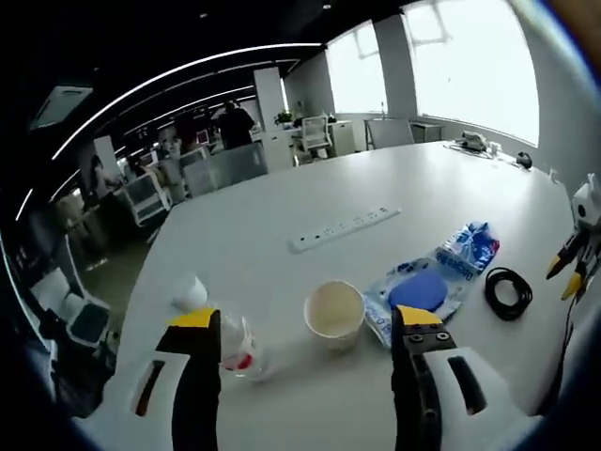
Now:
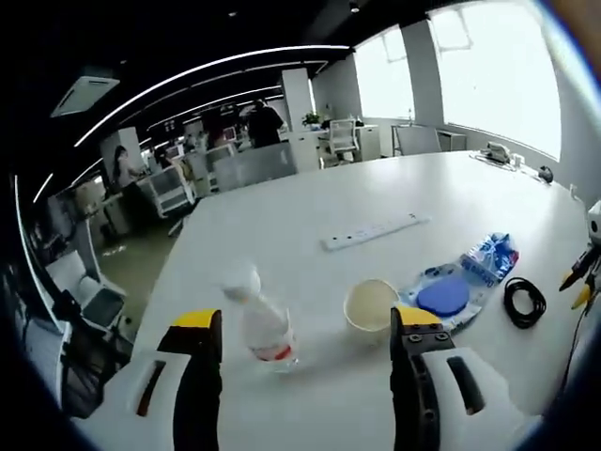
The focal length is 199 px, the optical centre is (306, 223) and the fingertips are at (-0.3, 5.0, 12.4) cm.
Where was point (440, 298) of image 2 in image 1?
[416, 295]
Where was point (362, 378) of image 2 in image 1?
[333, 384]
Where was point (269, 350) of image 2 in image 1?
[229, 360]
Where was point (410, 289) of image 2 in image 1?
[382, 288]
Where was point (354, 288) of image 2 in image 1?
[316, 292]
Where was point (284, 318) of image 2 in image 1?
[238, 326]
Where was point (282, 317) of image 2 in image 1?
[236, 325]
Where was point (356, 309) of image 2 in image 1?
[317, 314]
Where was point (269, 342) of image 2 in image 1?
[228, 351]
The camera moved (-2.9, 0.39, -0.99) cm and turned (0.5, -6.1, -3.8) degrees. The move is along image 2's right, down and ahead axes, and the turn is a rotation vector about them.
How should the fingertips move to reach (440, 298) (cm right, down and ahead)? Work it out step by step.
Match in image 1: (416, 295)
Lens distortion: too large to triangulate
Depth by eye ~ 24.1 cm
Right of the camera ~ 20.9 cm
Down from the camera ~ 11.7 cm
From the fingertips = (right, down, depth) - fingertips = (20.9, 11.7, 24.1) - (-0.3, 5.0, 12.4) = (21.2, 6.7, 11.7) cm
Between the fingers? no
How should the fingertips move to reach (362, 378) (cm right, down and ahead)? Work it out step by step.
Match in image 1: (333, 384)
Lens distortion: too large to triangulate
Depth by eye ~ 18.6 cm
Right of the camera ~ 7.1 cm
Down from the camera ~ 19.5 cm
From the fingertips = (right, down, depth) - fingertips = (7.1, 19.5, 18.6) - (-0.3, 5.0, 12.4) = (7.4, 14.5, 6.2) cm
Between the fingers? no
